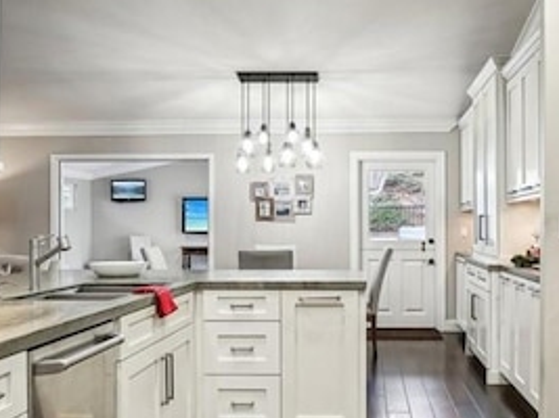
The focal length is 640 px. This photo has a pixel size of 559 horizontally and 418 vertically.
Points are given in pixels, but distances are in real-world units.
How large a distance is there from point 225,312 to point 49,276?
85 centimetres

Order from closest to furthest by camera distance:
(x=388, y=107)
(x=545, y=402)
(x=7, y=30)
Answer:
(x=545, y=402)
(x=7, y=30)
(x=388, y=107)

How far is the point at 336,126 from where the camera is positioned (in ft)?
24.2

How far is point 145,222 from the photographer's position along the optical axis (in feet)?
35.8

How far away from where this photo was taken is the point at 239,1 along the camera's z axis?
15.0 ft

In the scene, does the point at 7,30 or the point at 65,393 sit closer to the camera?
the point at 65,393

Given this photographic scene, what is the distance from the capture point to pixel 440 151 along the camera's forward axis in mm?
7168

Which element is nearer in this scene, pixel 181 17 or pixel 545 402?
pixel 545 402

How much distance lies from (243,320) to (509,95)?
2739 mm

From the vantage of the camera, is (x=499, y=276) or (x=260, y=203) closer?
(x=499, y=276)

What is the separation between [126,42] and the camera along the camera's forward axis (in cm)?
556

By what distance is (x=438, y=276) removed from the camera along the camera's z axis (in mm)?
7034

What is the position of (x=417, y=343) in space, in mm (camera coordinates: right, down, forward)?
(1407, 1366, 6304)

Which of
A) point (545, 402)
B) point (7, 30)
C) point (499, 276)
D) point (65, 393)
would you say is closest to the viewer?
point (65, 393)

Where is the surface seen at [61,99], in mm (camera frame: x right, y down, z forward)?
(-2297, -1174, 7316)

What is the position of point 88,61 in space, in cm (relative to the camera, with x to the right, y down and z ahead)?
(-168, -132, 611)

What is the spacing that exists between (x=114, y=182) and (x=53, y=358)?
9.32 metres

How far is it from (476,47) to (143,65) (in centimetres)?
302

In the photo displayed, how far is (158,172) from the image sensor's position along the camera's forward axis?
10.9 m

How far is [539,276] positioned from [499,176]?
1.60m

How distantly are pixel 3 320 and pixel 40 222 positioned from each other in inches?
257

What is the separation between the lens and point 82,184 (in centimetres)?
1086

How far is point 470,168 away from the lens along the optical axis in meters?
6.33
